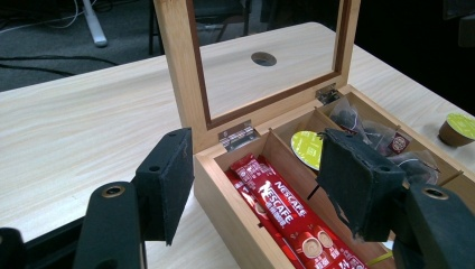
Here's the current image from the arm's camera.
[request] How much jaw opening does the silver hinge at pixel column 240, row 135 require?
[reply] about 1.8 cm
